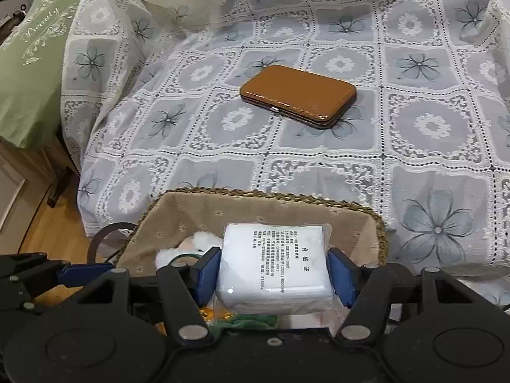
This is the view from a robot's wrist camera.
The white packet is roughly 5 centimeters across.
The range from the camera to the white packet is 12 centimeters.
